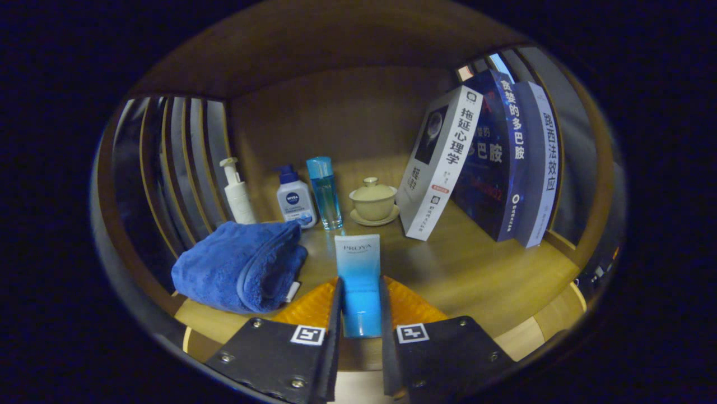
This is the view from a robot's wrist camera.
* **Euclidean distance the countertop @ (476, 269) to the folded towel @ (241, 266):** 24.9 cm
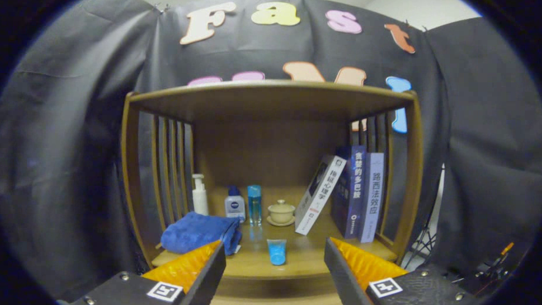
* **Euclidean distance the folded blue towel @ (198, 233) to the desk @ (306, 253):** 24.9 cm
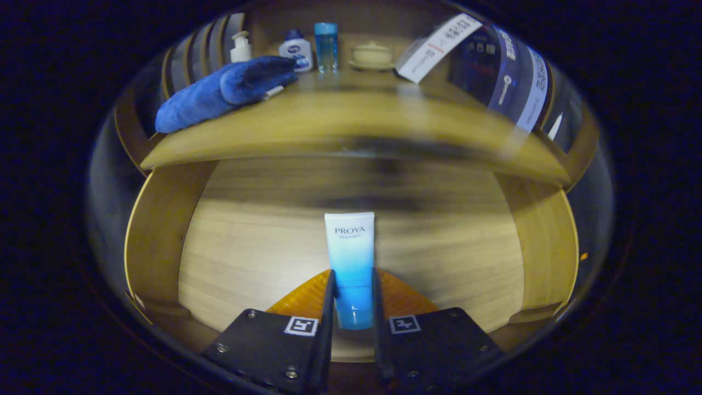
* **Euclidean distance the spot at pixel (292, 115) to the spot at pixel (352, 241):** 13.2 cm
